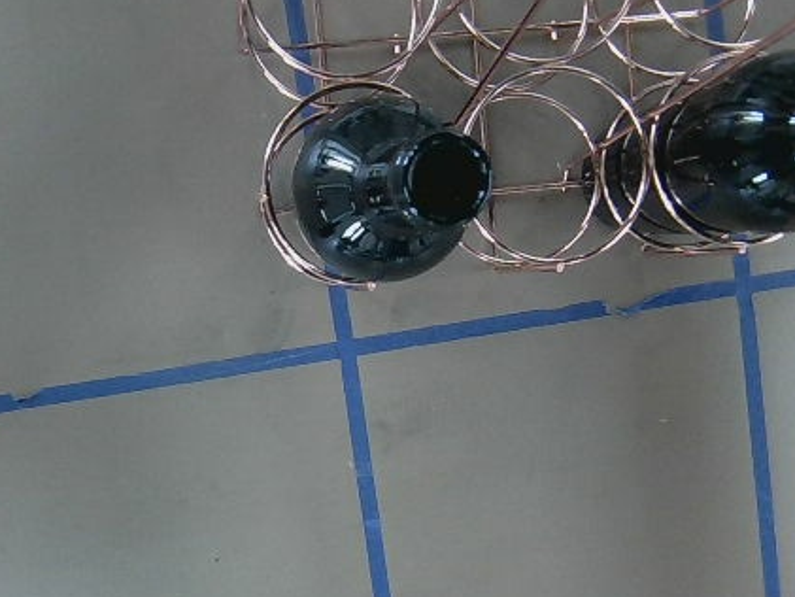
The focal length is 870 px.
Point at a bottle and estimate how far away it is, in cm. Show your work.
Location: (363, 150)
Edge pixels: (329, 270), (433, 115)
Apparent size = √((433 - 329)² + (270 - 115)²) = 187 px
Actual size ≈ 7.0 cm
Depth = focal length × actual size / apparent size = 870 × 7.0 / 187 = 32.6 cm
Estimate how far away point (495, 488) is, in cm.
51.0
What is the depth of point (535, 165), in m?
0.492
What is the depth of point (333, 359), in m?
0.496
